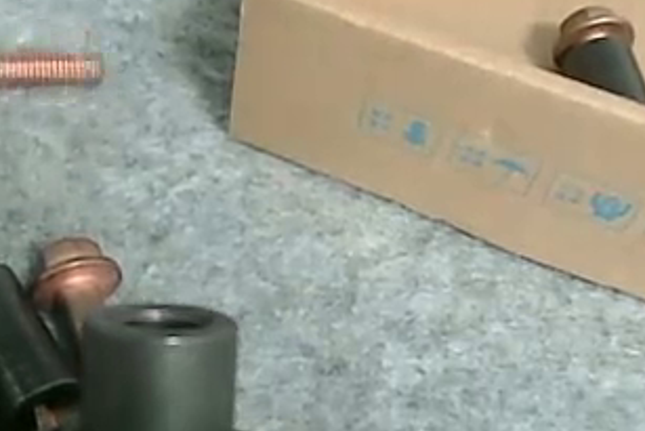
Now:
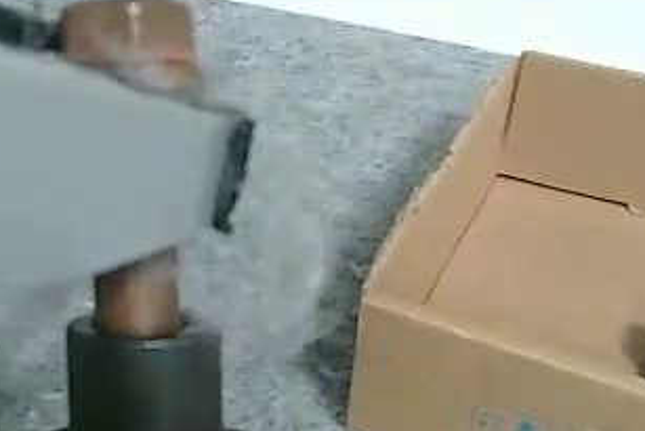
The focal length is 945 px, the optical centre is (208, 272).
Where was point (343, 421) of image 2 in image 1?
[226, 126]
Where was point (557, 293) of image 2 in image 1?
out of view
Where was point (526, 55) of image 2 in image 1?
out of view
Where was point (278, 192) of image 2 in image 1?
out of view
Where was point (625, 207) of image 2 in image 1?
out of view
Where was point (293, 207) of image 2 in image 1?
out of view
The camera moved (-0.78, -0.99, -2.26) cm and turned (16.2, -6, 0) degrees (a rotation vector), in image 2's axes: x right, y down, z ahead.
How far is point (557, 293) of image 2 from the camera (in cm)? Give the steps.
Same point in image 1: out of view, so can't triangulate
Depth ≈ 30.5 cm
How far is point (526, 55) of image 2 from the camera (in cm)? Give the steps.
Same point in image 1: out of view, so can't triangulate
Depth ≈ 32.7 cm
